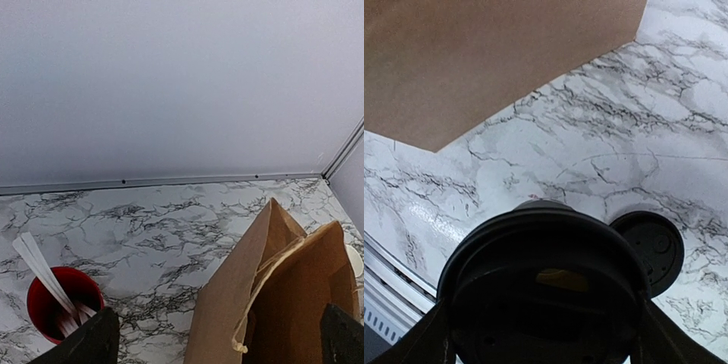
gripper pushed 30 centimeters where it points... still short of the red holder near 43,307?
No
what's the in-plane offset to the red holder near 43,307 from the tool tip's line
26 centimeters left; 19 centimeters down
